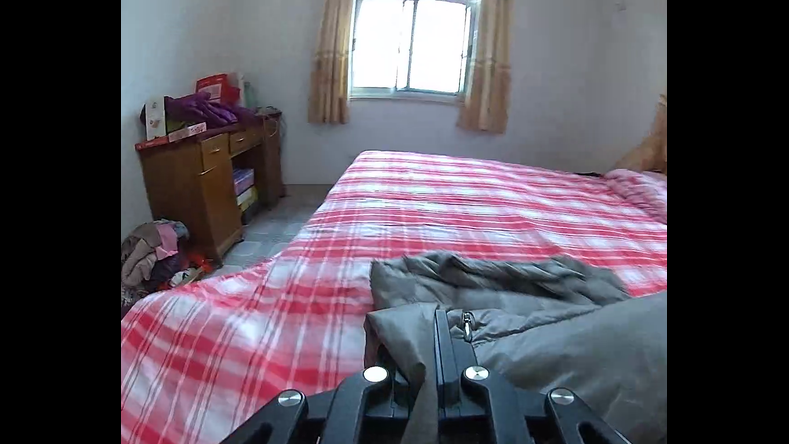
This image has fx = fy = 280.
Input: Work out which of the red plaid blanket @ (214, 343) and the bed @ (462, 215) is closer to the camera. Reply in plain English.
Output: The red plaid blanket is nearer the lens.
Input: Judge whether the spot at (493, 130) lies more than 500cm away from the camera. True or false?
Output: False.
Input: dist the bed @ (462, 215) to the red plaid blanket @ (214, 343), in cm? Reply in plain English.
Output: Approximately 67.5cm.
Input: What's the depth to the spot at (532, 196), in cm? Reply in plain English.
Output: Depth: 97.2cm.
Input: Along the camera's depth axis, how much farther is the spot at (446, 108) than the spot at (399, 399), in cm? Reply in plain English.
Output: by 203.1cm
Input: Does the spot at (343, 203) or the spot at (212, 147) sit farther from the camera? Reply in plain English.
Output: My answer is the spot at (212, 147).
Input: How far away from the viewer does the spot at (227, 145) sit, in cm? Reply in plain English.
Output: About 142.1cm.
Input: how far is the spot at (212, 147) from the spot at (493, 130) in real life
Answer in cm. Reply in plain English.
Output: ~198.3cm
